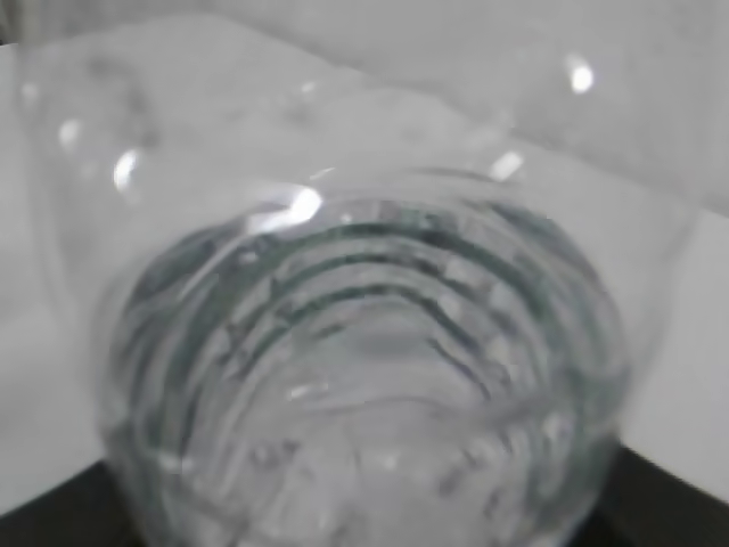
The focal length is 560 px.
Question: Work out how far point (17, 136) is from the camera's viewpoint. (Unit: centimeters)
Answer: 46.9 cm.

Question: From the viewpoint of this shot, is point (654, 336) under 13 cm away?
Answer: No.

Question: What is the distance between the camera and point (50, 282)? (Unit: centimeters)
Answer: 31.8 cm.

